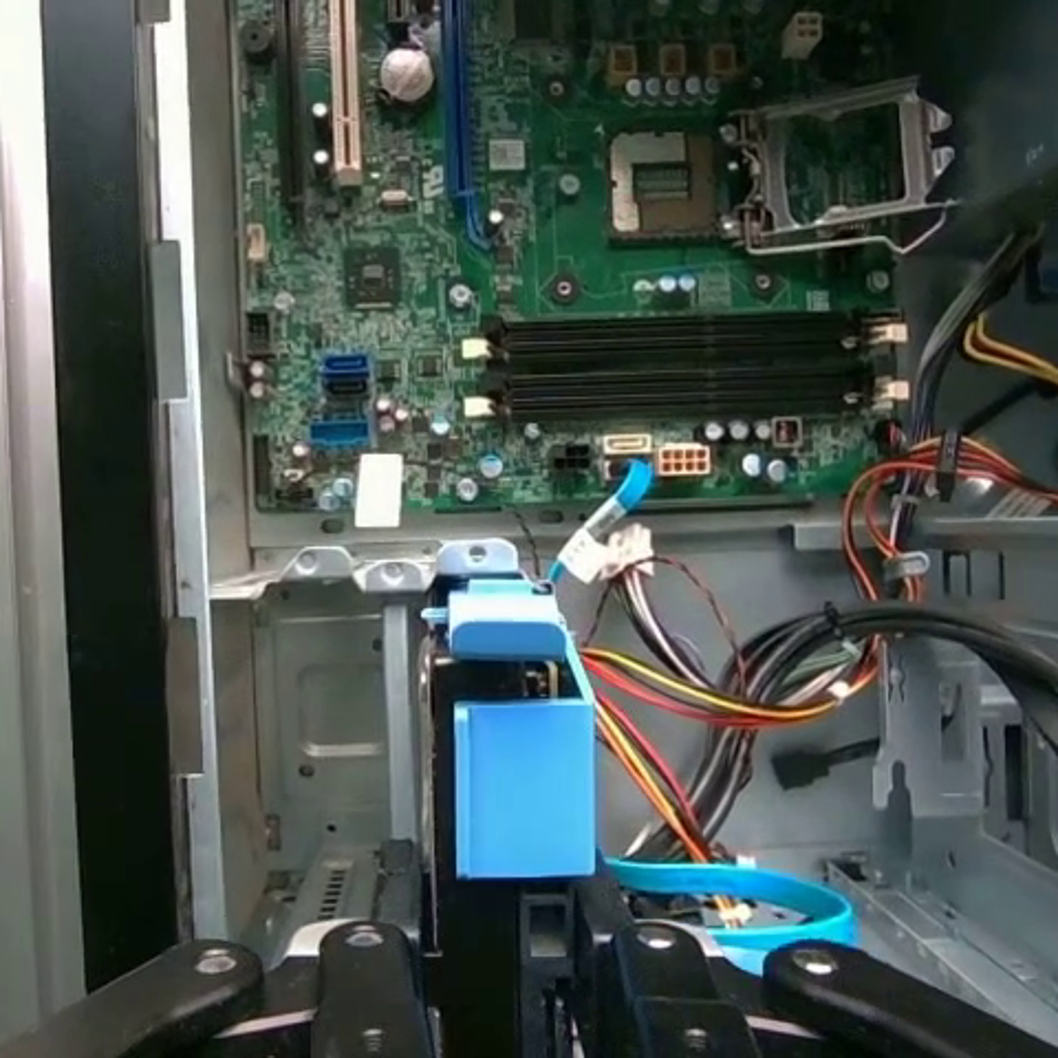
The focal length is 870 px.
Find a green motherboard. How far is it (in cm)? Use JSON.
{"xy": [558, 320], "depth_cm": 32.0}
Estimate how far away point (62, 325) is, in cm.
16.8
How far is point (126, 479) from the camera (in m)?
0.168
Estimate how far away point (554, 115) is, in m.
0.323
